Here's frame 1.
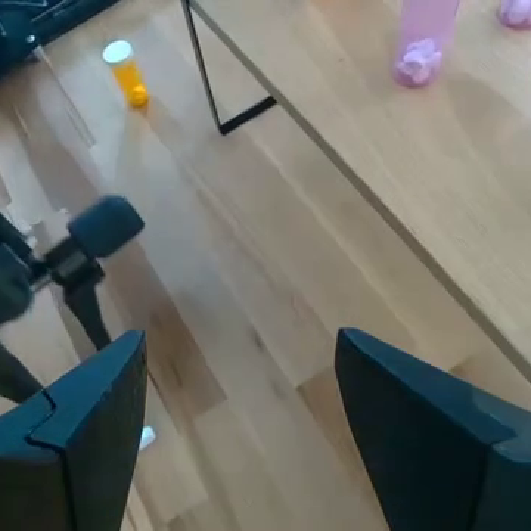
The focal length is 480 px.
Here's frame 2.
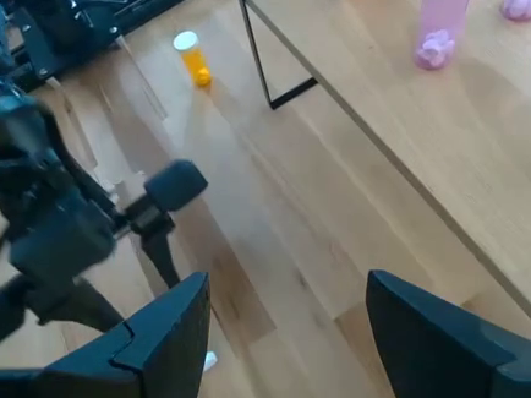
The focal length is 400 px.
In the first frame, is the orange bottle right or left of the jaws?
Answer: left
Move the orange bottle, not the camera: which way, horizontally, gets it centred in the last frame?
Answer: right
